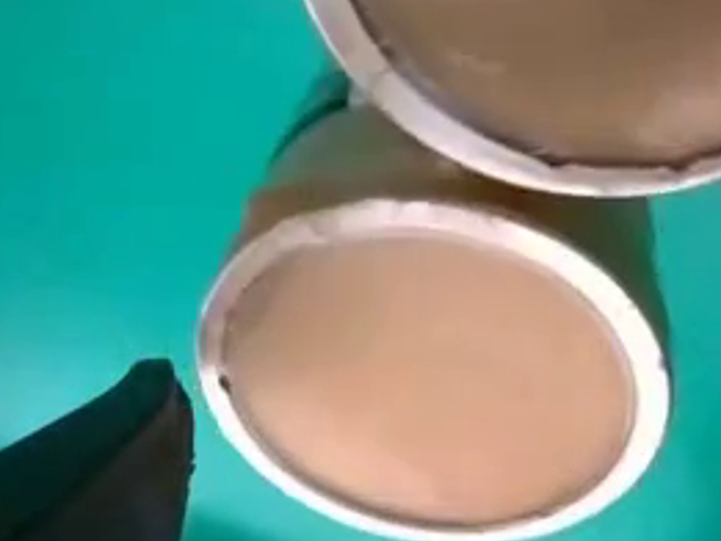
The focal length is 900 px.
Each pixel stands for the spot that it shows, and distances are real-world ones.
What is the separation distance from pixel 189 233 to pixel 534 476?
0.506ft

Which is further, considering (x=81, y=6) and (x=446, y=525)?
(x=81, y=6)

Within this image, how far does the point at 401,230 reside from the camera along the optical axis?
3.97 inches

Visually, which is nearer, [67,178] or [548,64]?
[548,64]

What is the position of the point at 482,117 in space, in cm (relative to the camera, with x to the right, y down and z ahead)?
(1.2, -1.5, 8.9)

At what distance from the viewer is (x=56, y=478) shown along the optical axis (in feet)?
0.245

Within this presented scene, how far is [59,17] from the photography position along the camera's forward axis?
218mm

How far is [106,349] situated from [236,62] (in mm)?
114

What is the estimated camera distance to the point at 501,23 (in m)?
0.084

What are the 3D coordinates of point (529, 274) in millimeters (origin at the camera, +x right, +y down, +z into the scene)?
(19, 0, 101)

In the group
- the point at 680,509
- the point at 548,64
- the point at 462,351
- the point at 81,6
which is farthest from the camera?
the point at 680,509

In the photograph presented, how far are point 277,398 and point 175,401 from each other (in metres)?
0.026

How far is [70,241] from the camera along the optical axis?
0.856ft

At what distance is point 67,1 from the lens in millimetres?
214

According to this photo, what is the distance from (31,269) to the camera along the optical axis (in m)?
0.270

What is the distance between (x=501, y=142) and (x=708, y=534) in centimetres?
24.8

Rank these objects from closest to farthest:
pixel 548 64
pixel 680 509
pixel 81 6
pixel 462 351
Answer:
pixel 548 64 → pixel 462 351 → pixel 81 6 → pixel 680 509

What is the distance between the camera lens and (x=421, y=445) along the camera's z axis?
0.397 feet

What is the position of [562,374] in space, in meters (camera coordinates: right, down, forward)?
(0.025, 0.013, 0.109)

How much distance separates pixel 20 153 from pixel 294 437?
0.516 ft

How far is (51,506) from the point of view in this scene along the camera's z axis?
0.071 meters

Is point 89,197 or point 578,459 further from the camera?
point 89,197

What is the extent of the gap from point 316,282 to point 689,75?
0.048 m
